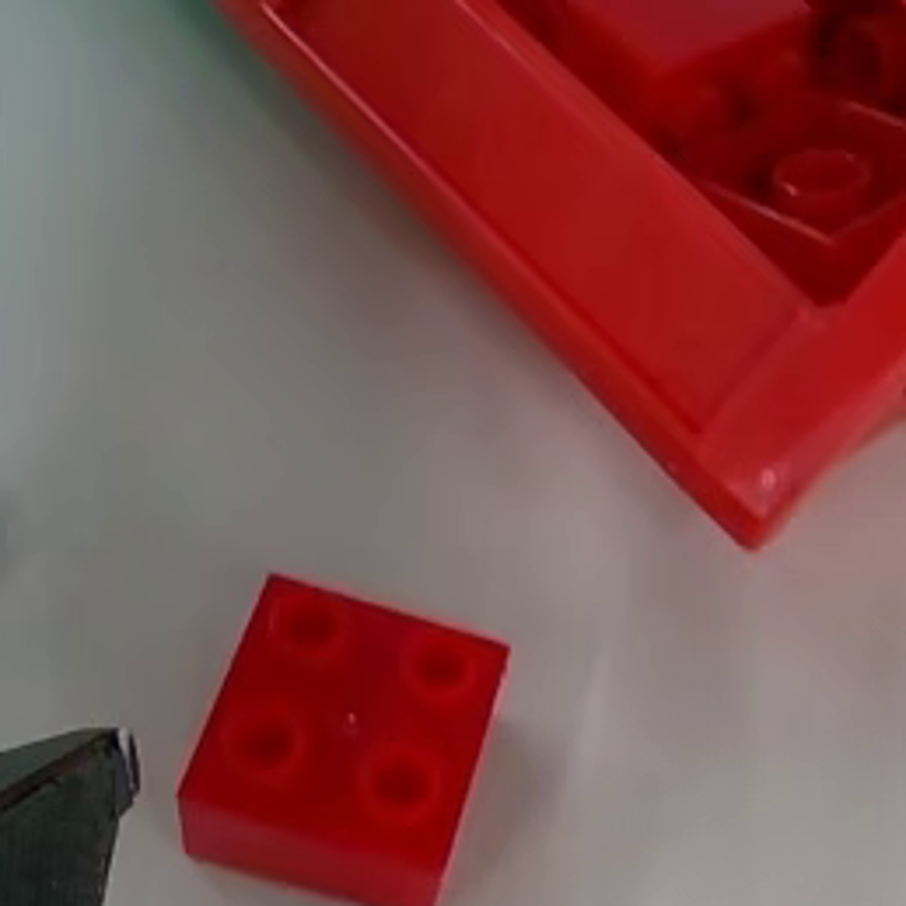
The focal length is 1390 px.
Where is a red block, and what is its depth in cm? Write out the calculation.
Position in the image: (344, 746)
Endpoints: (296, 885), (380, 607)
Size in pixels = √((380 - 296)² + (885 - 607)²) = 290 px
Real size ≈ 3.7 cm
Depth = focal length · real size / size in pixels = 1390 · 3.7 / 290 = 17.7 cm
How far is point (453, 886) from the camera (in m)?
0.183
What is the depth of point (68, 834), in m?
0.090
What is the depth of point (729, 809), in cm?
19.3
